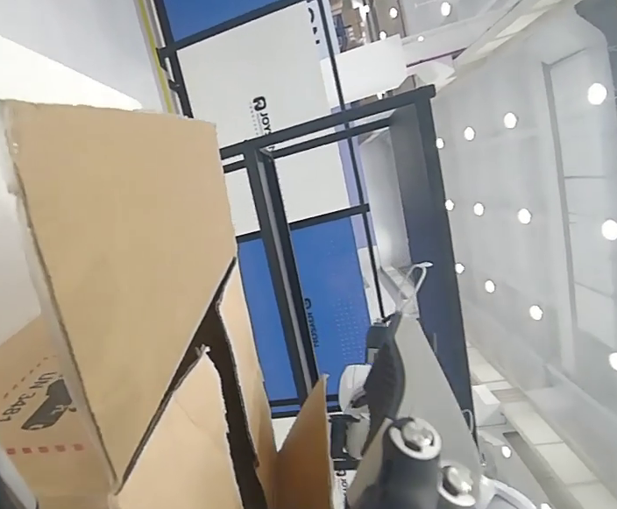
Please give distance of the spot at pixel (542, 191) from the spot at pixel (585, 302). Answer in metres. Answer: 1.330
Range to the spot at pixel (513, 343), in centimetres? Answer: 613.9
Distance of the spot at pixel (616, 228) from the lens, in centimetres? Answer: 502.7
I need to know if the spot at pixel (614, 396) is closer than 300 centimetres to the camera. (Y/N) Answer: N.
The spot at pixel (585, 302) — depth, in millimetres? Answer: 5375
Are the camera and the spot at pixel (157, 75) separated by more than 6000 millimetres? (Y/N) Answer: N.
